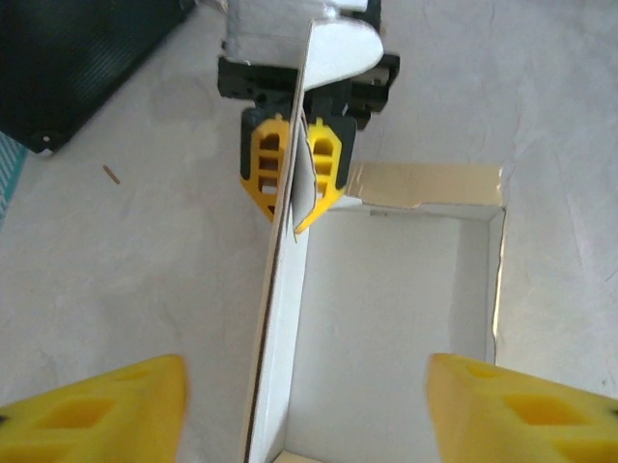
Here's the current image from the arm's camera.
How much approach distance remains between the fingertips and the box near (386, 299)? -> around 0.186 metres
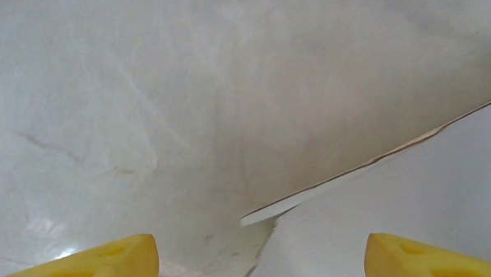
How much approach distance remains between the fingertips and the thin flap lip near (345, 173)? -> around 0.077 metres
